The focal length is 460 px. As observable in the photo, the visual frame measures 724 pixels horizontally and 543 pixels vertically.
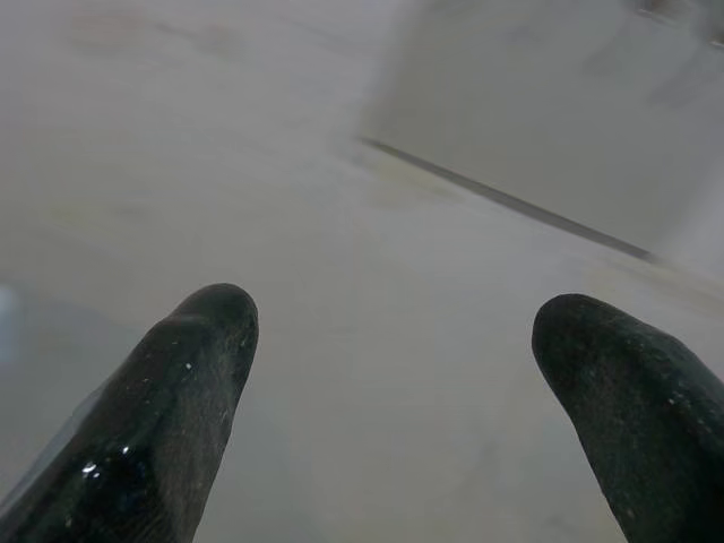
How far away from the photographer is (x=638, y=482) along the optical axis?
0.069 meters

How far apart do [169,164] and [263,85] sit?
12.4 cm

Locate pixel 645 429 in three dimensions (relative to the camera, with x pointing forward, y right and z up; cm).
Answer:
(6.8, 4.1, -2.3)

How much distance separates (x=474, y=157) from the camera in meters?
0.407

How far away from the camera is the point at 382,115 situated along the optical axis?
0.400 m

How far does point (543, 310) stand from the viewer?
0.100 metres

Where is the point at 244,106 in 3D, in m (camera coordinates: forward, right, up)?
(0.411, -0.112, 0.148)

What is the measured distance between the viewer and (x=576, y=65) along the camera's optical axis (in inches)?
14.39

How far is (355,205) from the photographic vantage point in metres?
0.438

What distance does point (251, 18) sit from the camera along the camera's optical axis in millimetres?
380

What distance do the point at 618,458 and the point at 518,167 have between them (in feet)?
1.202

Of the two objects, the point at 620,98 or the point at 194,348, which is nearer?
the point at 194,348

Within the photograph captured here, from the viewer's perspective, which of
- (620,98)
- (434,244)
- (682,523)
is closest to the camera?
(682,523)

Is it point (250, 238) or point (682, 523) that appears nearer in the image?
point (682, 523)

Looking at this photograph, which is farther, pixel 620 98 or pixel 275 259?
pixel 275 259

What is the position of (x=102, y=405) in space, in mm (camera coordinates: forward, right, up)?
(60, -35, -18)

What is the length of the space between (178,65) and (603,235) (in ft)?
1.367

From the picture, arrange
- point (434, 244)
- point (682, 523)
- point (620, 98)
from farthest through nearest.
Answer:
point (434, 244), point (620, 98), point (682, 523)

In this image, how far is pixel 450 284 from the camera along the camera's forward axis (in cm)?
46.4

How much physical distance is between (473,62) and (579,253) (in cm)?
20.3

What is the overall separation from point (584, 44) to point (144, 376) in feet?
1.332

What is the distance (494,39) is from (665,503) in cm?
37.6

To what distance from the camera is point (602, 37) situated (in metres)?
0.355
